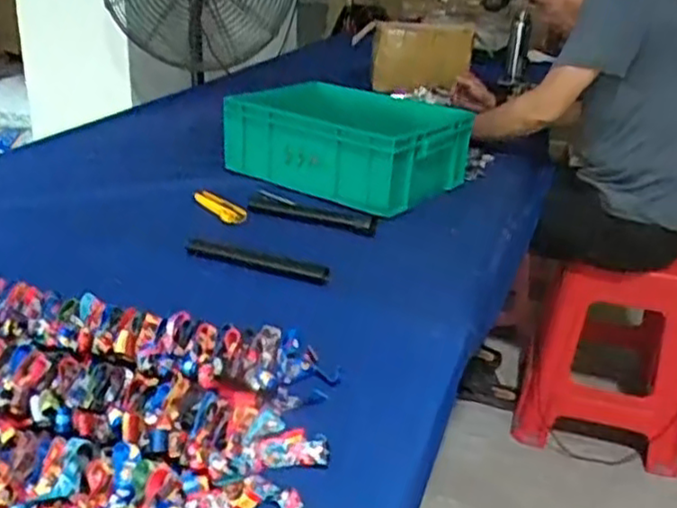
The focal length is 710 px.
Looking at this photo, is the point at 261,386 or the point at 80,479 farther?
the point at 261,386

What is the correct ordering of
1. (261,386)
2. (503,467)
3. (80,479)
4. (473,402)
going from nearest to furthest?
(80,479), (261,386), (503,467), (473,402)

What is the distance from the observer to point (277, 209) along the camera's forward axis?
47.93 inches

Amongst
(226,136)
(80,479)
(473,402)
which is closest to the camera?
(80,479)

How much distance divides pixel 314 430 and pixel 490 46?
165.3cm

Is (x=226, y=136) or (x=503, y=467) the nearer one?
(x=226, y=136)

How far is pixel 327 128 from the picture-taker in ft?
4.08

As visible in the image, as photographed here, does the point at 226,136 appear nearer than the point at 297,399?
No

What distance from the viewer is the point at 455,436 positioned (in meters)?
1.78

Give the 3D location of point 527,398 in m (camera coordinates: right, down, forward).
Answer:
(0.477, 0.366, 1.794)

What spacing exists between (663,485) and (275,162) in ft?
4.00

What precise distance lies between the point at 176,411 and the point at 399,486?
222 mm

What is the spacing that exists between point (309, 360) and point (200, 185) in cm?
57.3

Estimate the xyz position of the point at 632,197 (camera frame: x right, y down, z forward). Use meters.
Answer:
(0.610, -0.118, 1.473)

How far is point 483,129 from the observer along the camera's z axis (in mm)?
1490

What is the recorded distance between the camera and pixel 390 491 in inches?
25.65

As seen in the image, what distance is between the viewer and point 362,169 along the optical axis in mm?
1207

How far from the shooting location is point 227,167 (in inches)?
53.19

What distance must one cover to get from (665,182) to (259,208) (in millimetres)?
823

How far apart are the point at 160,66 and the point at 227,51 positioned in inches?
10.32

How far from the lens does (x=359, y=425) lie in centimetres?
71.2

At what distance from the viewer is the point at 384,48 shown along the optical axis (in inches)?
81.02

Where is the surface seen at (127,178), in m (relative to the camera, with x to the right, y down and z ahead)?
(-0.382, -0.137, 1.273)
